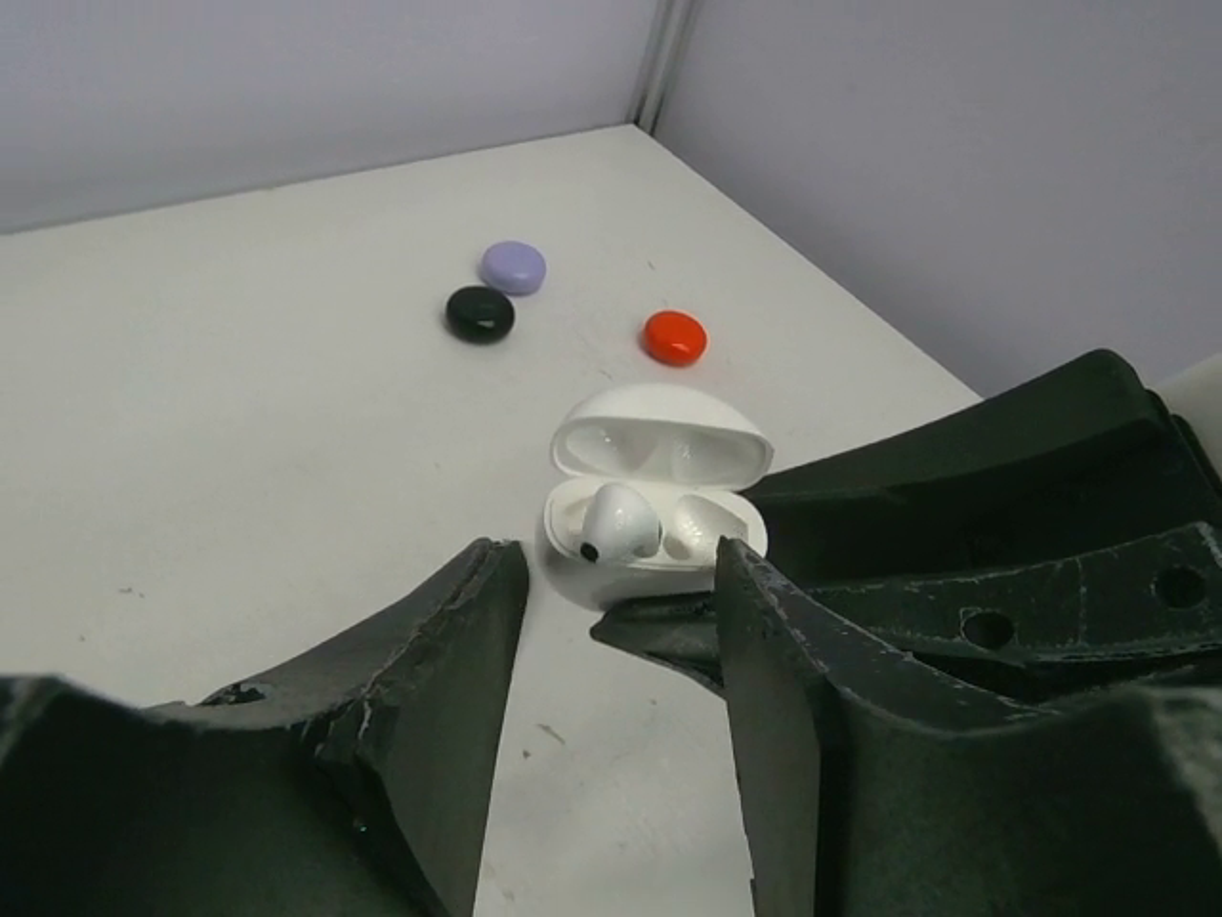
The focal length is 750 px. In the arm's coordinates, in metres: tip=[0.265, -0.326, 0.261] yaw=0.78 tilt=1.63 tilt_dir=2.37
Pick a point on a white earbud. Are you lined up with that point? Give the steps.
White earbud: at (621, 530)
Going straight down, the gripper lands at: (612, 556)
Offset right in the picture ≈ 0.001 m
Offset up in the picture ≈ 0.002 m
Picture right, in the arm's axes = (cos(yaw), sin(yaw)) = (cos(0.78), sin(0.78)) = (0.711, 0.703)
Picture up, in the arm's axes = (-sin(yaw), cos(yaw)) = (-0.703, 0.711)
Move = offset right * picture right + offset up * picture up = 0.001 * (0.711, 0.703) + 0.002 * (-0.703, 0.711) = (-0.001, 0.002) m
Goal = tip + move = (0.265, -0.326) + (-0.001, 0.002) = (0.264, -0.324) m
Length of the move = sqrt((-0.001)^2 + 0.002^2) = 0.002 m
Lined up (within 0.02 m)? 0.002 < 0.02, so yes
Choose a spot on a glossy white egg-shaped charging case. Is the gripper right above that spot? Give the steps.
Glossy white egg-shaped charging case: at (676, 444)
Going straight down, the gripper lands at: (612, 556)
Offset right in the picture ≈ 0.010 m
Offset up in the picture ≈ 0.020 m
Picture right, in the arm's axes = (cos(yaw), sin(yaw)) = (cos(0.78), sin(0.78)) = (0.711, 0.703)
Picture up, in the arm's axes = (-sin(yaw), cos(yaw)) = (-0.703, 0.711)
Move = offset right * picture right + offset up * picture up = 0.010 * (0.711, 0.703) + 0.020 * (-0.703, 0.711) = (-0.007, 0.021) m
Goal = tip + move = (0.265, -0.326) + (-0.007, 0.021) = (0.258, -0.305) m
Length of the move = sqrt((-0.007)^2 + 0.021^2) = 0.022 m
Lined up (within 0.02 m)? 0.022 >= 0.02, so no
